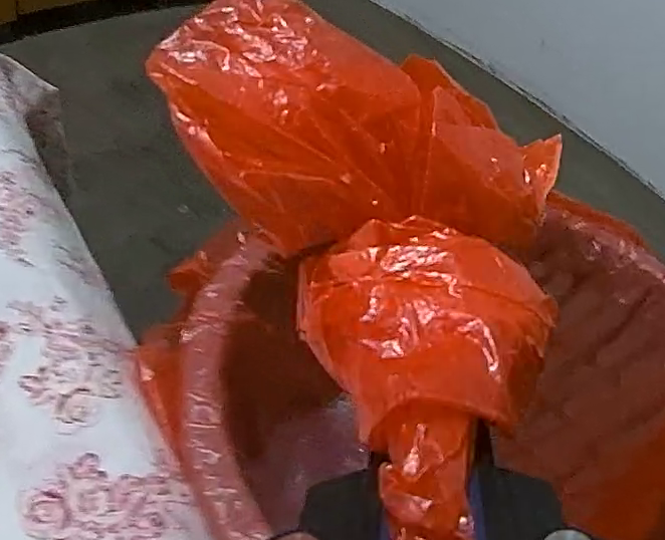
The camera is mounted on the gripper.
Operator: Estimate how far the spot at (507, 346) lies from the spot at (663, 308) in the physical scene. In centimetres, please. Roughly is fine.
Robot: 26 cm
Operator: What is the depth value of the spot at (71, 335)? In centimetres, please. Roughly is fine.
Robot: 23 cm
Operator: I want to know how far the spot at (79, 388) is from the spot at (640, 6). In centimetres, please. Roughly is fine.
Robot: 149 cm
